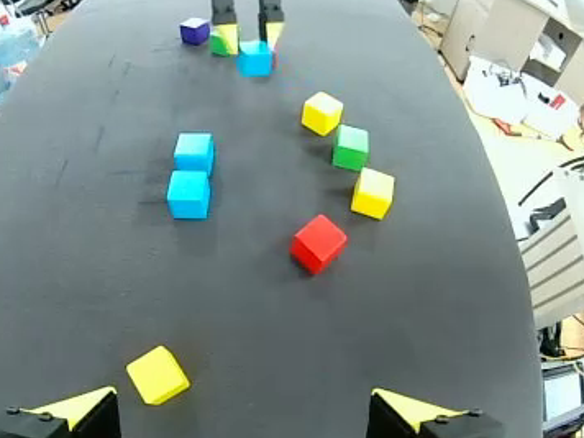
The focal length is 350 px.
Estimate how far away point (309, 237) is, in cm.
26.0
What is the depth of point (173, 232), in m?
0.296
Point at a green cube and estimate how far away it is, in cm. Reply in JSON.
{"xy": [351, 141], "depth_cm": 29.8}
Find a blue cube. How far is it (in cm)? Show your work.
Pixel: (187, 186)
Edge pixels: (189, 171), (189, 219)
Size in the image = 219 - 171 = 48 px
Physical size ≈ 4.1 cm
Depth = focal length × physical size / size in the image = 350 × 4.1 / 48 = 29.9 cm
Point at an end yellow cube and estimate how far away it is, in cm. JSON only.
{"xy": [322, 112], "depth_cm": 31.4}
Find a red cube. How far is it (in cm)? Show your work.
Pixel: (319, 240)
Edge pixels: (300, 262), (336, 226)
Size in the image = √((336 - 300)² + (262 - 226)²) = 51 px
Physical size ≈ 4.0 cm
Depth = focal length × physical size / size in the image = 350 × 4.0 / 51 = 27.5 cm
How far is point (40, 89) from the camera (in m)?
0.394
